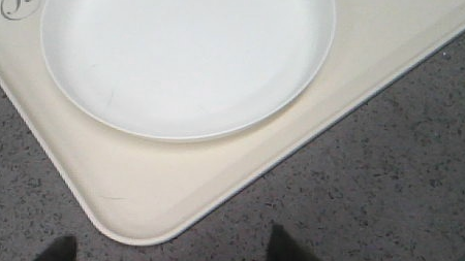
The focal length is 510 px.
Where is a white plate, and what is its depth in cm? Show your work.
Position in the image: (183, 35)
Edges: (41, 36), (332, 36)
Span in pixels = 332 − 41 = 291 px
True span ≈ 17.9 cm
Depth = focal length × true span / span in pixels = 510 × 17.9 / 291 = 31.4 cm
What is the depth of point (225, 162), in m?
0.288
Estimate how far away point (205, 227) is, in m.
0.273
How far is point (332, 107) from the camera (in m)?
0.296
